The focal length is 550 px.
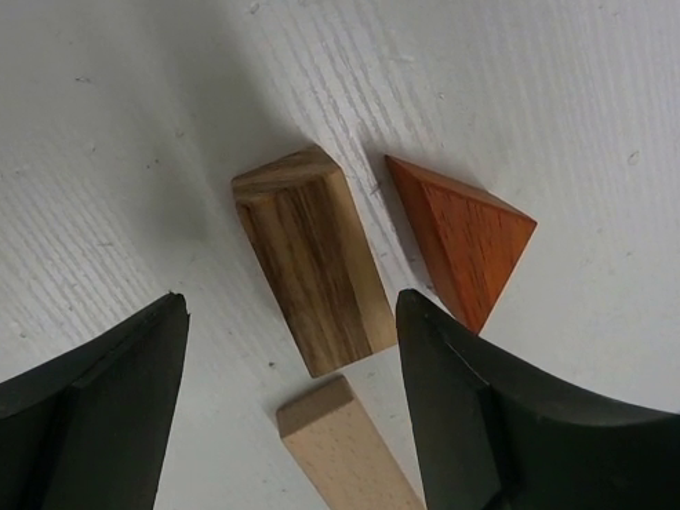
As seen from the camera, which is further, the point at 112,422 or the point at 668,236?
the point at 668,236

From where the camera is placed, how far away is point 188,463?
20.3 centimetres

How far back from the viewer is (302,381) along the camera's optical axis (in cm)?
20.0

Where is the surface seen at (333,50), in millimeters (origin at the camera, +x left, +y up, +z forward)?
(2, 59, 155)

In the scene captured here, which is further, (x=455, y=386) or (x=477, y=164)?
(x=477, y=164)

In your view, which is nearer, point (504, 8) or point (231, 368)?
point (504, 8)

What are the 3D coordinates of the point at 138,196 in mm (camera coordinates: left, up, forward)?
(60, 17, 158)

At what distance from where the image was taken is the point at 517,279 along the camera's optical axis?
20.5 cm

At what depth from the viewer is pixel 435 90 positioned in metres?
0.167

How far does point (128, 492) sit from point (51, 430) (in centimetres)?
3.5

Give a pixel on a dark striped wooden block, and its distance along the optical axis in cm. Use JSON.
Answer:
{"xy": [311, 259], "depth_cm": 14.3}

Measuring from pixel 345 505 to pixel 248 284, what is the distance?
0.316 ft

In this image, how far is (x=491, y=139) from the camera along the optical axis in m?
0.179

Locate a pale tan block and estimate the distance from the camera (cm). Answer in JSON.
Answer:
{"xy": [356, 466], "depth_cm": 20.4}

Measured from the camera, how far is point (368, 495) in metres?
0.211

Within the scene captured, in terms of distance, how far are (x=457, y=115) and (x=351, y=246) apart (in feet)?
0.200

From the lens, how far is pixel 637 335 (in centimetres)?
23.2

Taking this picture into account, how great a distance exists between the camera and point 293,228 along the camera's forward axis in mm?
139

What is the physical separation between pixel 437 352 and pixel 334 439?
0.107 m
